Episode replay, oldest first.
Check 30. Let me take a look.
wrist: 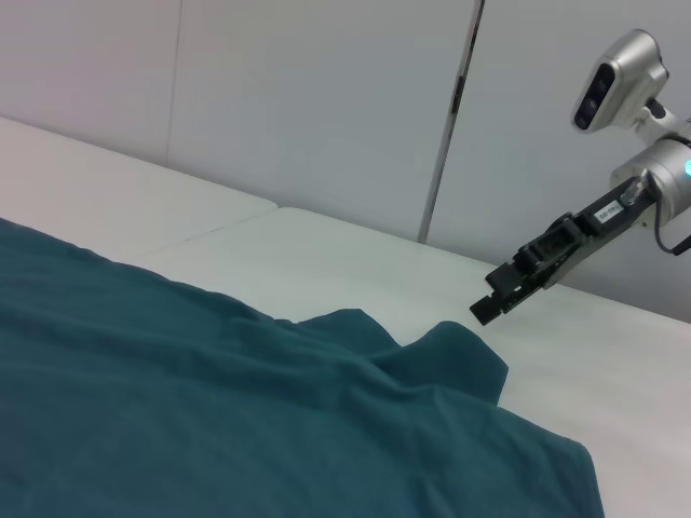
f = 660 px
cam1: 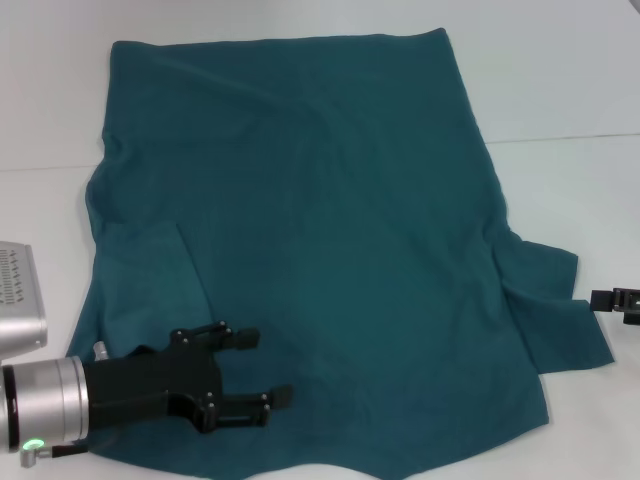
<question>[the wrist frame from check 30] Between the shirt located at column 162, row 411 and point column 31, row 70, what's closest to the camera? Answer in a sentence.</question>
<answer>Of the shirt located at column 162, row 411 and point column 31, row 70, the camera is closer to the shirt located at column 162, row 411.</answer>
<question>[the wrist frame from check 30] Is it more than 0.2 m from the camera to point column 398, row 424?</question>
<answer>Yes</answer>
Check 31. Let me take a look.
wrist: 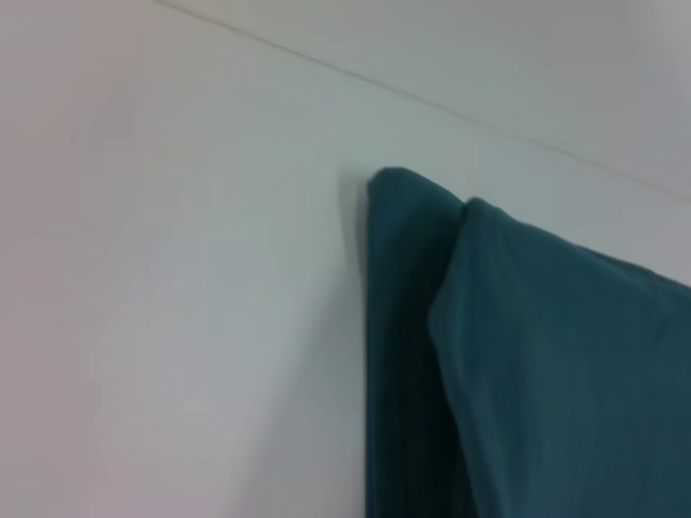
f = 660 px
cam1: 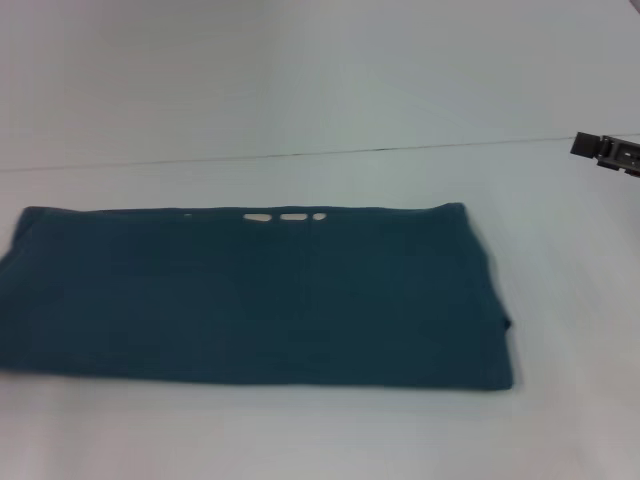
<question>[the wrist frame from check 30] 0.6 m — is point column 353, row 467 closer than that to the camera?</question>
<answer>Yes</answer>
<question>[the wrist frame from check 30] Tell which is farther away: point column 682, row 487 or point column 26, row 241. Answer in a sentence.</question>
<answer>Between point column 682, row 487 and point column 26, row 241, the object deeper in the scene is point column 26, row 241.</answer>
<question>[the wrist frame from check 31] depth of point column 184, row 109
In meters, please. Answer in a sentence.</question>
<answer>Measured from the camera, point column 184, row 109 is 0.305 m away.</answer>
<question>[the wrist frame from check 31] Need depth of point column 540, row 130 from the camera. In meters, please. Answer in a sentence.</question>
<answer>Point column 540, row 130 sits 0.426 m from the camera.</answer>
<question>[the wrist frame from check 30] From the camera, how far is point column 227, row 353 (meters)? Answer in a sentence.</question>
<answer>In camera coordinates, point column 227, row 353 has a depth of 0.439 m.</answer>
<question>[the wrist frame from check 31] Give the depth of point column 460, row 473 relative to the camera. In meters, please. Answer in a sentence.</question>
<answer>Looking through the camera, point column 460, row 473 is about 0.266 m away.</answer>
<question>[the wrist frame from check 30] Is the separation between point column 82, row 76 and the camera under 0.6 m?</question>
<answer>No</answer>
